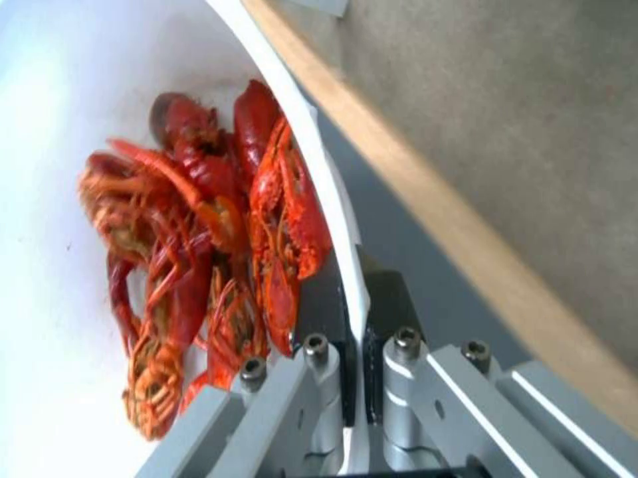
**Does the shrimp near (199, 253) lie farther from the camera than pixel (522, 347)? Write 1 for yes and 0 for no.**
0

